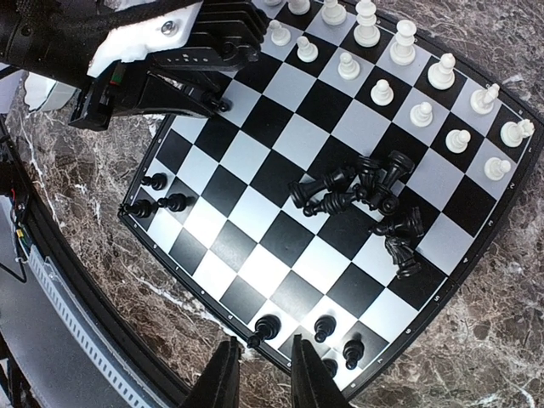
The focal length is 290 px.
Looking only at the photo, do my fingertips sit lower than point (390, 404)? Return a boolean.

false

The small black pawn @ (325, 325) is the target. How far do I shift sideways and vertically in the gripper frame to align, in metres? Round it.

0.04 m to the right, then 0.08 m down

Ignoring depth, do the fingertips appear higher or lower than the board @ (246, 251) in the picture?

lower

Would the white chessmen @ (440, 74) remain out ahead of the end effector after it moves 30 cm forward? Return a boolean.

false

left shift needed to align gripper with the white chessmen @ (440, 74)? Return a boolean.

false

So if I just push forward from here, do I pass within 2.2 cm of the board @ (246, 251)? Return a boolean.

false

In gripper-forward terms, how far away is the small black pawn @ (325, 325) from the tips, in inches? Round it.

3 in

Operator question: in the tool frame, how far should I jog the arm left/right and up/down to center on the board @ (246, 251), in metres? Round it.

0.01 m to the left, then 0.04 m down

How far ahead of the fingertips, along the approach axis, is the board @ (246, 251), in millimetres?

123 mm

